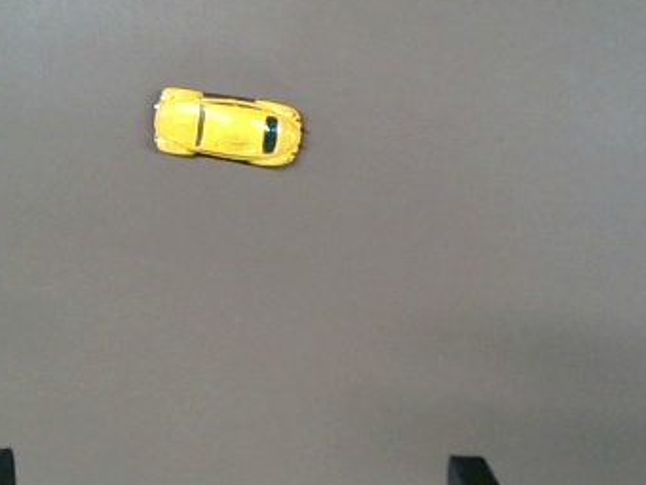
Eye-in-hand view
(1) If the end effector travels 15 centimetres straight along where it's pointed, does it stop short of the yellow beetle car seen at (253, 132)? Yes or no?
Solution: yes
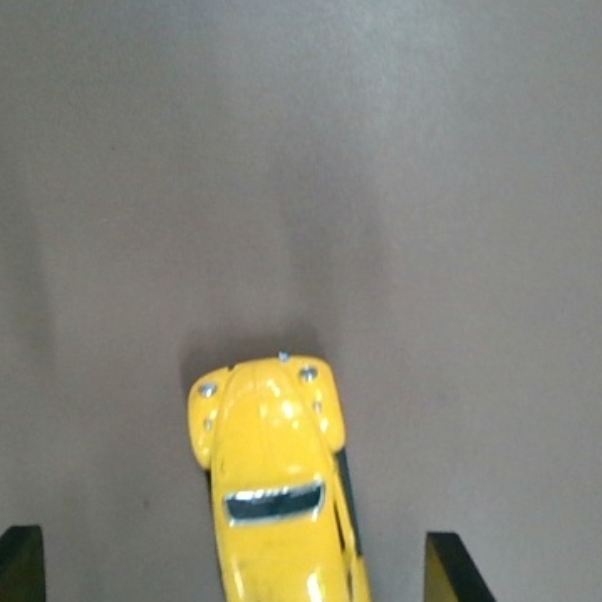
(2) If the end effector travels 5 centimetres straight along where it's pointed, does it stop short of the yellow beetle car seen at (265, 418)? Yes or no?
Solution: no
